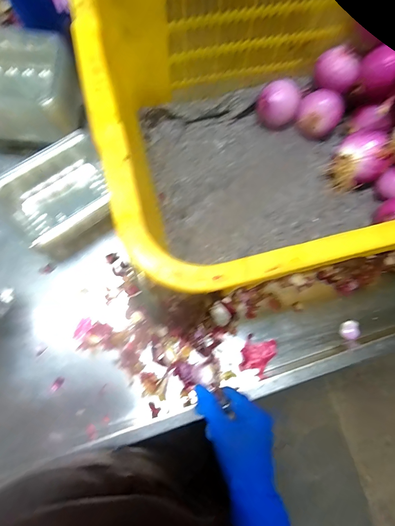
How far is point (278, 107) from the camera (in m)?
0.533
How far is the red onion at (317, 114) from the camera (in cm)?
56.4
